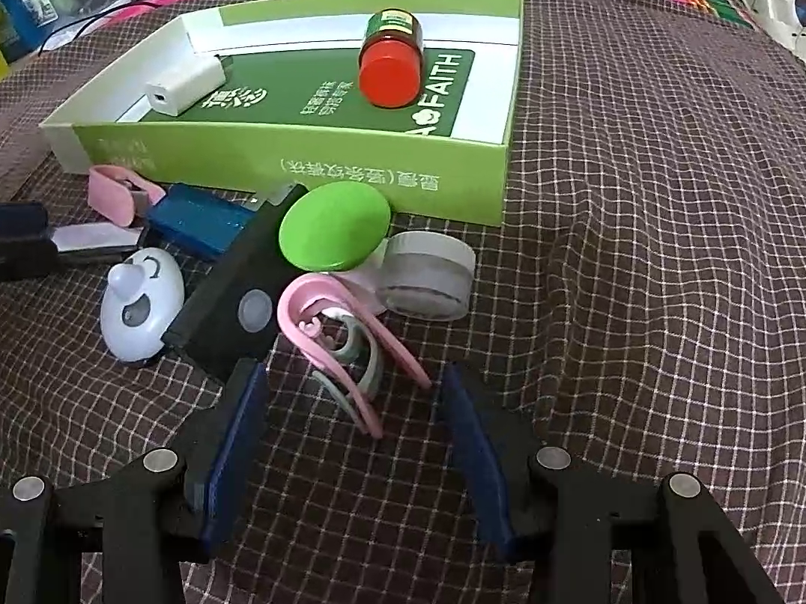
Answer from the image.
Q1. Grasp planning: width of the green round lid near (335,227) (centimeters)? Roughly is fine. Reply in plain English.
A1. From the image, the width of the green round lid near (335,227) is estimated at 3cm.

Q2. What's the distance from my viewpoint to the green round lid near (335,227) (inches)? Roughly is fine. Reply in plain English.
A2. The depth of the green round lid near (335,227) is 5in.

